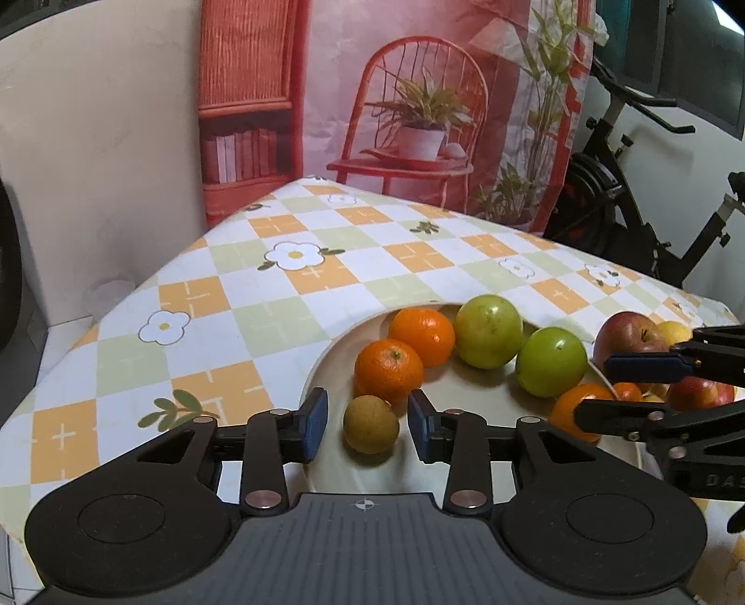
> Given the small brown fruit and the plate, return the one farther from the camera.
plate
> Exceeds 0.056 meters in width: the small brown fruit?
no
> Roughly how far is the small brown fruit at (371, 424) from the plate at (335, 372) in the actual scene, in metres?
0.042
